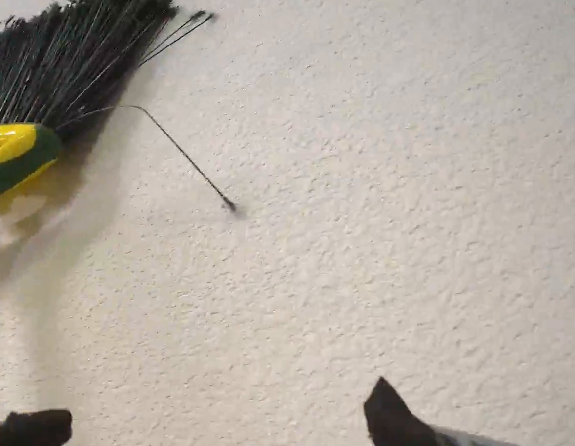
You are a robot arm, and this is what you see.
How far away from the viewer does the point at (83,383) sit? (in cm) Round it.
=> Roughly 27 cm.
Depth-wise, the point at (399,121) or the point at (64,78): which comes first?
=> Closer: the point at (399,121)
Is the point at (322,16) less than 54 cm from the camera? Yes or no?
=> yes
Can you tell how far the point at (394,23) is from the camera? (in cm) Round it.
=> Its depth is about 33 cm.
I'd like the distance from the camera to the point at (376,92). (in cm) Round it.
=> 31 cm, roughly.
